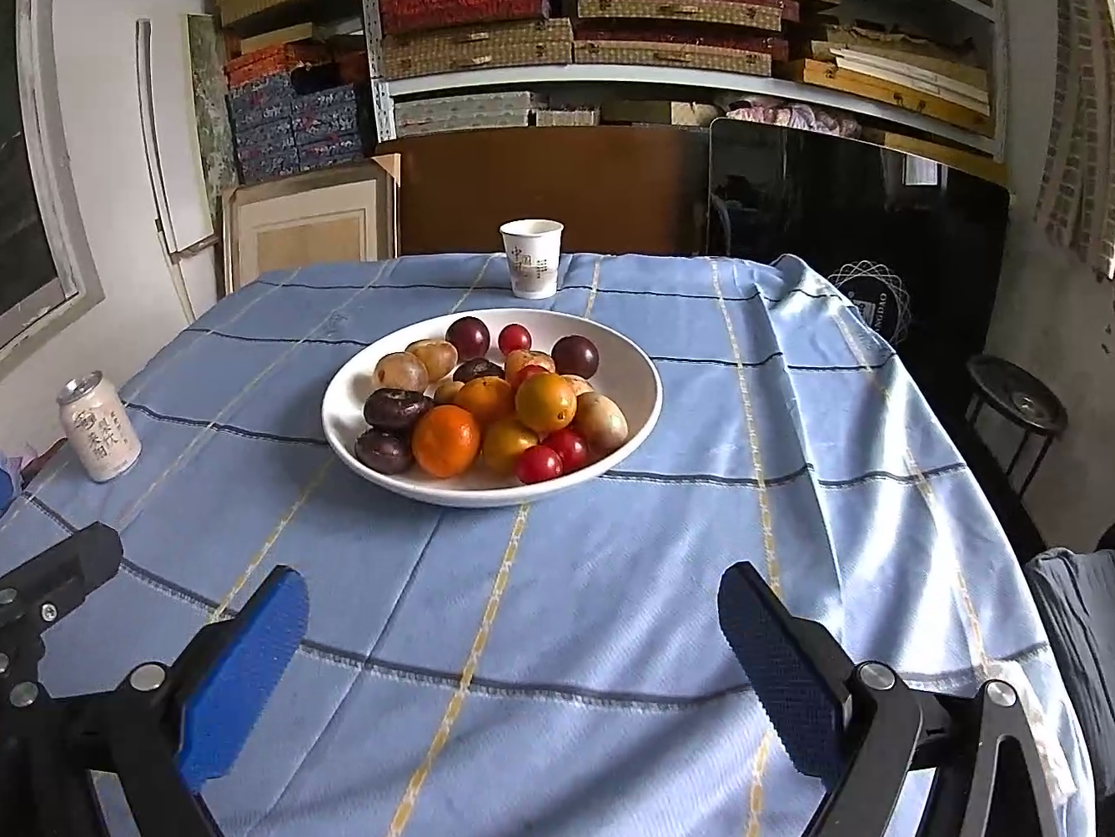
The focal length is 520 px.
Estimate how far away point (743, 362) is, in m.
0.459
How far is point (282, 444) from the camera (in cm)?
39.9
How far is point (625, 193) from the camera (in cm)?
126.4
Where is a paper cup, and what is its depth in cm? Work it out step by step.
Location: (533, 241)
Edges: (507, 259), (559, 259)
Apparent size = 559 - 507 = 52 px
True size ≈ 6.0 cm
Depth = focal length · true size / apparent size = 520 · 6.0 / 52 = 60.0 cm
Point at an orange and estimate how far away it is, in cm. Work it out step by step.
Location: (444, 441)
Edges: (411, 441), (479, 441)
Apparent size = 479 - 411 = 68 px
True size ≈ 4.4 cm
Depth = focal length · true size / apparent size = 520 · 4.4 / 68 = 33.6 cm
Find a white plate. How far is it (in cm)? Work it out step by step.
Location: (625, 377)
Edges: (323, 427), (661, 389)
Apparent size = √((661 - 323)² + (427 - 389)²) = 340 px
True size ≈ 25.0 cm
Depth = focal length · true size / apparent size = 520 · 25.0 / 340 = 38.2 cm
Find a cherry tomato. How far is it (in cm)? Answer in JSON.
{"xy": [537, 463], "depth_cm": 30.3}
